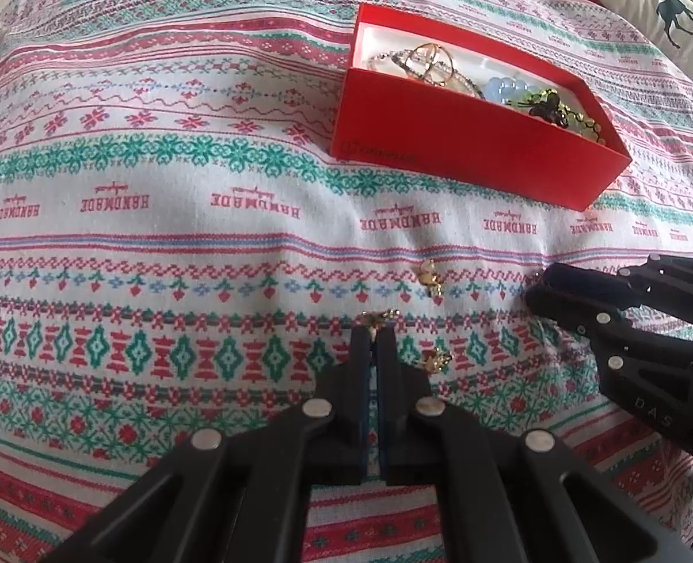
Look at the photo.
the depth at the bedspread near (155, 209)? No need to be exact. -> About 0.13 m.
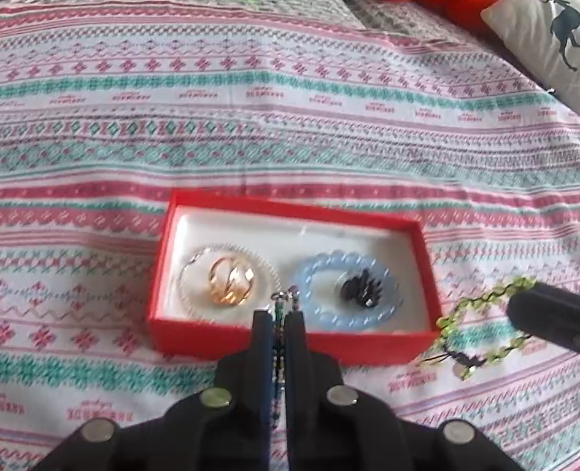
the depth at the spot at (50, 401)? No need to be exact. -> About 0.17 m.
